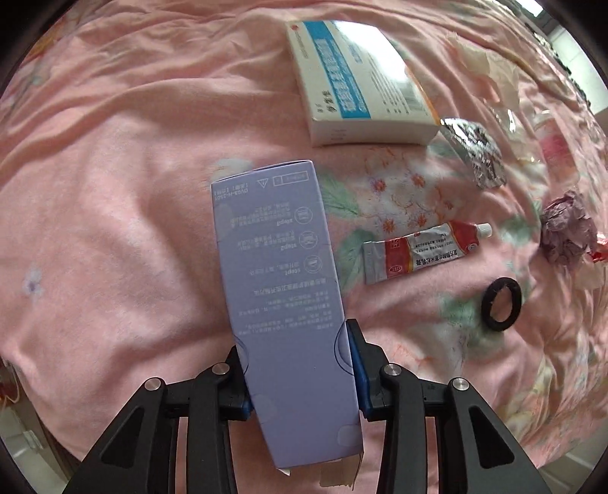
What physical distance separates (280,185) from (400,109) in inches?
4.39

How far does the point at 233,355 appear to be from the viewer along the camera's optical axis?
8.6cm

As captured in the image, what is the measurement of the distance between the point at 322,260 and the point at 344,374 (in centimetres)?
3.7

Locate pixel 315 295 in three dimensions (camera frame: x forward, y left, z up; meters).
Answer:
(0.068, -0.003, -0.009)

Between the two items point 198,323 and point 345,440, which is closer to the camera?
point 345,440

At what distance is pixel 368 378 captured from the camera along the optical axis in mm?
71

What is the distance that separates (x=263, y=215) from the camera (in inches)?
2.70

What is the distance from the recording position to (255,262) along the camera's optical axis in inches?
2.64

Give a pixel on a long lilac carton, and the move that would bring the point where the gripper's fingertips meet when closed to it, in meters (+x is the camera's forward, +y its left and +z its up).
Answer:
[281, 288], offset (-0.063, 0.006, 0.028)

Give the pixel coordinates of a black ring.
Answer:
(501, 304)

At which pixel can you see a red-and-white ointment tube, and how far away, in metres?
(422, 250), 0.127 metres

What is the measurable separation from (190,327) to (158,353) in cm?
2.7

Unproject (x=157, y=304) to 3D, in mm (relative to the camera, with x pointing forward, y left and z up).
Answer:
(109, 81, -23)

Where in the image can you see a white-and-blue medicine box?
[361,79]

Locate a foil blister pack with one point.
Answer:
(474, 151)

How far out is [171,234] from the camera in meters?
0.116

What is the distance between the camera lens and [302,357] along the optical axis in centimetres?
6.7

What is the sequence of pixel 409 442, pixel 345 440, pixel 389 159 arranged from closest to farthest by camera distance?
pixel 409 442 < pixel 345 440 < pixel 389 159

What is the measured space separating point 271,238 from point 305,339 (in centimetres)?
3.1

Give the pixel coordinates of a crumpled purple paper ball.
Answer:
(566, 231)

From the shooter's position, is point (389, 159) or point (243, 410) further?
point (389, 159)

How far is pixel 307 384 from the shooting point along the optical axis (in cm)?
6.7

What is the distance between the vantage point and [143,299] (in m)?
0.108
